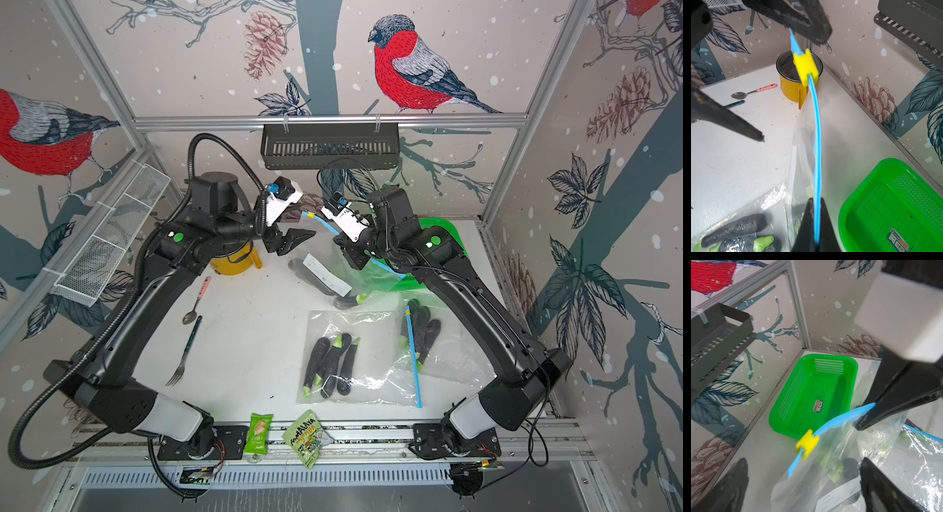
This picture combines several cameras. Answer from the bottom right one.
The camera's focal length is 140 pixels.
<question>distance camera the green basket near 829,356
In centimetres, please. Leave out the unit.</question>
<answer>63.8</answer>
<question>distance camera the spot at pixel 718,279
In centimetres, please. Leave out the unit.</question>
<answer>39.5</answer>
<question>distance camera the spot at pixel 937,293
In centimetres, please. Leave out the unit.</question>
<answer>4.4</answer>
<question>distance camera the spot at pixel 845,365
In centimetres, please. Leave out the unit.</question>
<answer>63.1</answer>
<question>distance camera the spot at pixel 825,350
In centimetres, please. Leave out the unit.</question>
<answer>89.5</answer>
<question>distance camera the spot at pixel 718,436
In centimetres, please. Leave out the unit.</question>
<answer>49.8</answer>
